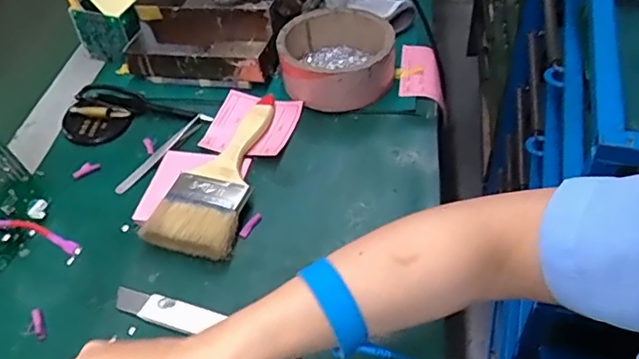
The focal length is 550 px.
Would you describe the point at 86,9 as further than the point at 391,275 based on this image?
Yes

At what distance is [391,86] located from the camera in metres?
0.593

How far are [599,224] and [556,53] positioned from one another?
81.7 centimetres

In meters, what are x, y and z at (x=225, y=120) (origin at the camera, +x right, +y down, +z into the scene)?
(-0.097, -0.061, 0.565)

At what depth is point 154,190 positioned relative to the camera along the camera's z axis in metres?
0.499

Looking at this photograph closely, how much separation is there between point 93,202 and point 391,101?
30.7 centimetres

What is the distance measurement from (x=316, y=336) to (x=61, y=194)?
1.068ft

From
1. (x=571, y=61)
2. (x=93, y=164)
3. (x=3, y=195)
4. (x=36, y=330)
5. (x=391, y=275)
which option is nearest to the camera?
(x=391, y=275)

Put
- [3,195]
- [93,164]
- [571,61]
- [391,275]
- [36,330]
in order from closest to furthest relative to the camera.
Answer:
[391,275] < [36,330] < [3,195] < [93,164] < [571,61]

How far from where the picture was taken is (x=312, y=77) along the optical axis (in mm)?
540

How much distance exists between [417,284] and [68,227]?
33.2 centimetres

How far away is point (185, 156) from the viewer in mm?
532

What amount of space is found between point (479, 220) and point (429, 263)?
0.041 meters

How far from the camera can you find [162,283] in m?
0.449

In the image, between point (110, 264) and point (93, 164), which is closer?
point (110, 264)

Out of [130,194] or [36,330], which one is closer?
[36,330]

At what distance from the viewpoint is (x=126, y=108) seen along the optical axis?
0.582m

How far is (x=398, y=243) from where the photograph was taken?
1.070ft

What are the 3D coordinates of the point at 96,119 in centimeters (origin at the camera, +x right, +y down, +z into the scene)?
(-23.0, -6.2, 57.3)

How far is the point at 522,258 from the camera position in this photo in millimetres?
316

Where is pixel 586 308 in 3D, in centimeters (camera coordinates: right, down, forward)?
(14.1, 6.8, 28.6)

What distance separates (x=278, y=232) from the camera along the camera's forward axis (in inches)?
18.72

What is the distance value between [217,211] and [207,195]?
0.069 ft
